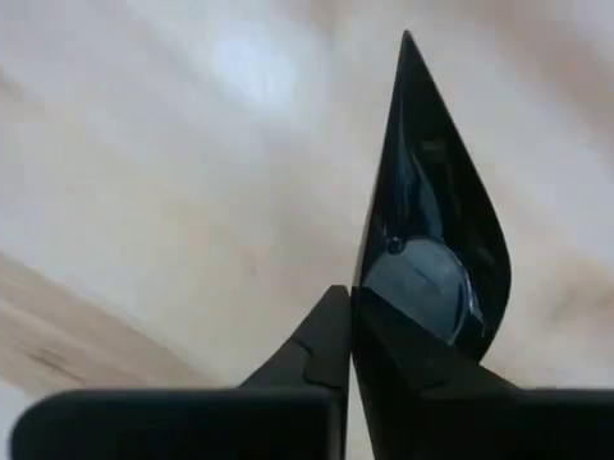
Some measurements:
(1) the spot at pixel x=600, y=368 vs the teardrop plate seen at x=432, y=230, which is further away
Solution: The spot at pixel x=600, y=368 is deeper.
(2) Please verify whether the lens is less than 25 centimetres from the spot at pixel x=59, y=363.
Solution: Yes
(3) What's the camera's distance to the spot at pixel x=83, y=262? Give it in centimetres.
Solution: 14.9 centimetres, roughly.
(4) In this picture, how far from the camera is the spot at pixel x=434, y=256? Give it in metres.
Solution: 0.108 metres from the camera.
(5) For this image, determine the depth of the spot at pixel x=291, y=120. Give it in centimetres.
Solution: About 15.6 centimetres.
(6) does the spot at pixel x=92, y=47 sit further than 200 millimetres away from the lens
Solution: No
